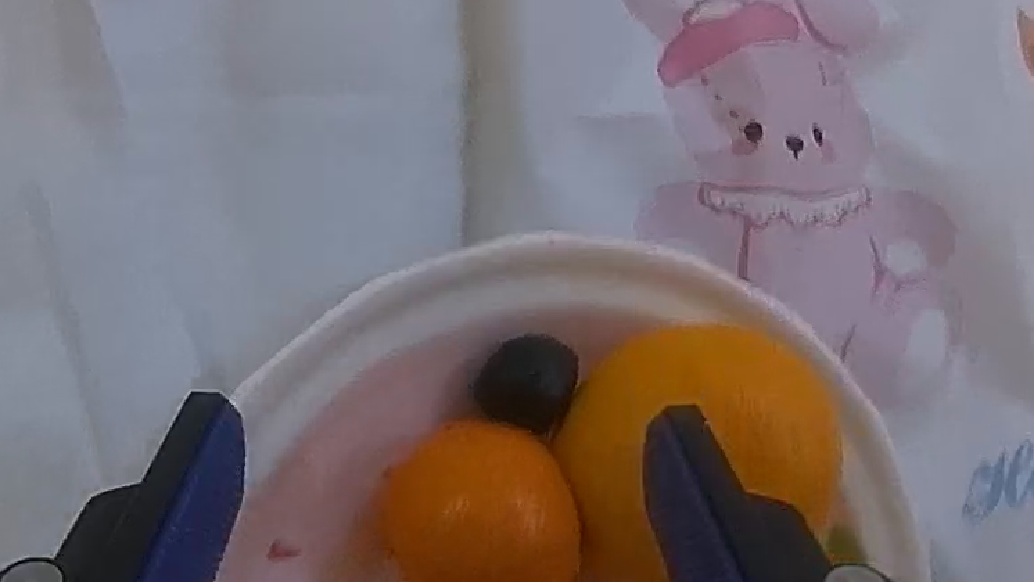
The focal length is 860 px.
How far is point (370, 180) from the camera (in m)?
0.20
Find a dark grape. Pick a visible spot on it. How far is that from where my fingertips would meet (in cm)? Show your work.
Where the fingertips would meet: pixel (438, 425), depth ≈ 13.1 cm
Dark grape: pixel (524, 380), depth ≈ 18.0 cm
Ahead = object depth - fingertip depth = 18.0 - 13.1 = 4.9 cm
Right of the fingertips ≈ 1.8 cm
Down from the fingertips ≈ 0.3 cm
Straight-line distance = √(ahead² + right² + down²) = √(4.9² + 1.8² + 0.3²) = 5.2 cm
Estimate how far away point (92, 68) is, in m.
0.18
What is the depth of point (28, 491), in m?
0.15
